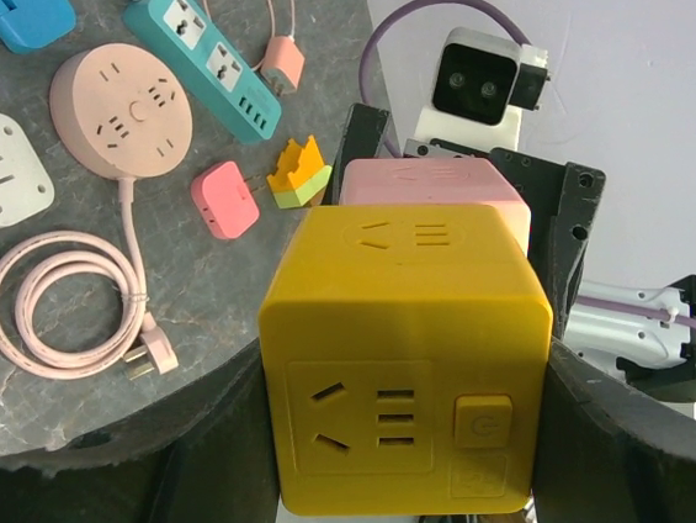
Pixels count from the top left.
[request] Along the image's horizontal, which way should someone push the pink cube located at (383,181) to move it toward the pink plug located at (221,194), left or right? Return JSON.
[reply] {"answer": "left"}
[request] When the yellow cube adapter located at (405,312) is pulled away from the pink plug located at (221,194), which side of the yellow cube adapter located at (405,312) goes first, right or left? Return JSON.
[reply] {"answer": "right"}
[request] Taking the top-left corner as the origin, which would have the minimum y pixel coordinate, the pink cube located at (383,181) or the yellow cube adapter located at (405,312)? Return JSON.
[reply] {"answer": "the pink cube"}
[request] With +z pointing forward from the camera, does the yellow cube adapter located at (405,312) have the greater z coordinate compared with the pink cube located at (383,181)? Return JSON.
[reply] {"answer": "no"}
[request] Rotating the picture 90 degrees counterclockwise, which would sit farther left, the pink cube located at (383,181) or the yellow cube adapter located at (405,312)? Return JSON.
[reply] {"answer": "the pink cube"}
